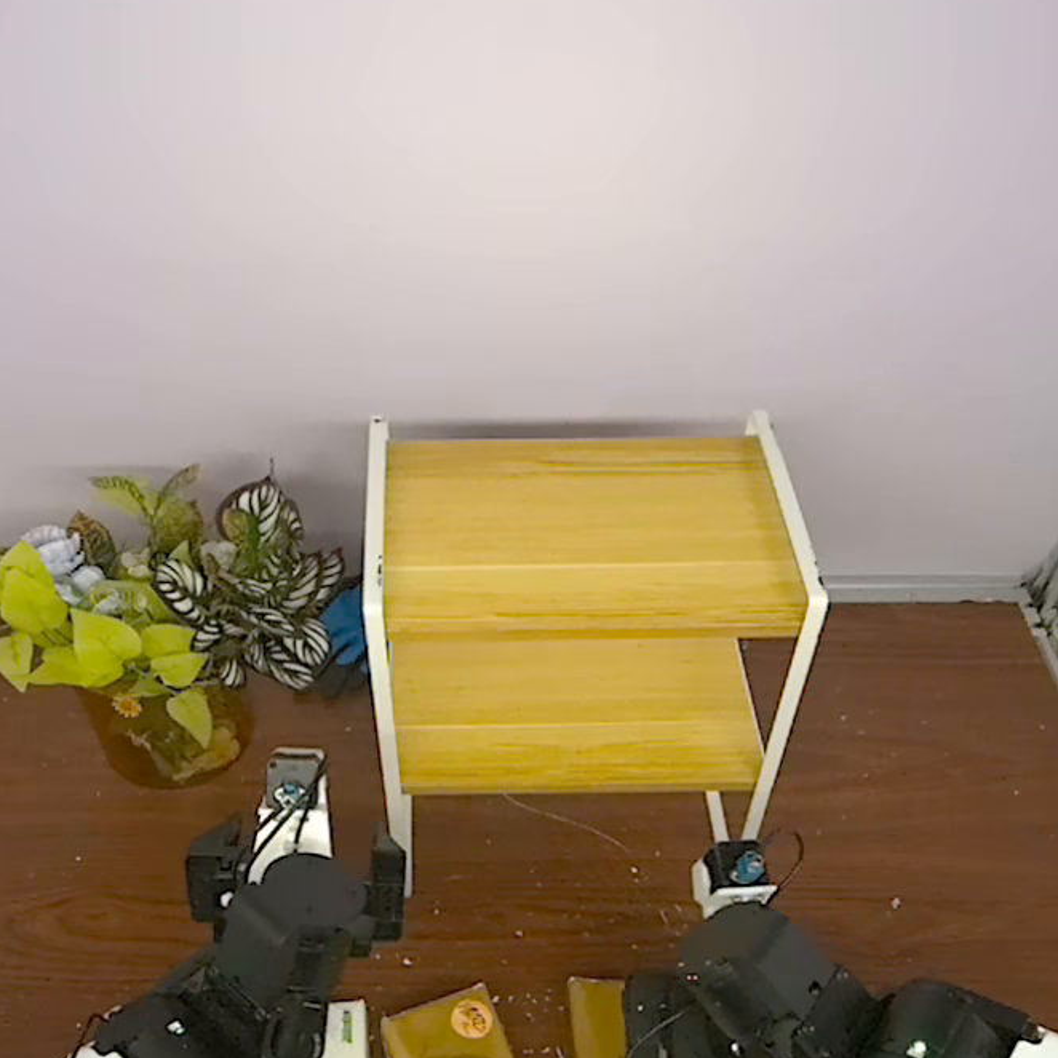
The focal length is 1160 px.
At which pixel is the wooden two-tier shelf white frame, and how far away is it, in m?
(569, 619), 0.764 m
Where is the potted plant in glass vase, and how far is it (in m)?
(167, 603), 0.850 m
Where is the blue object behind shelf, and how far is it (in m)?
(349, 644), 1.154 m
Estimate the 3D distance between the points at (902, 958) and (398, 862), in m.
0.488
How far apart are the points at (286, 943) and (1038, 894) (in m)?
0.732
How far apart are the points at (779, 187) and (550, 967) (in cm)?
69.7
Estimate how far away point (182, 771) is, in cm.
107.6
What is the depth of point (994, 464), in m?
1.128
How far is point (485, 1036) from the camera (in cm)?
84.6
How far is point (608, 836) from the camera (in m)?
1.043
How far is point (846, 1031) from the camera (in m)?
0.593
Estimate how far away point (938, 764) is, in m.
1.089
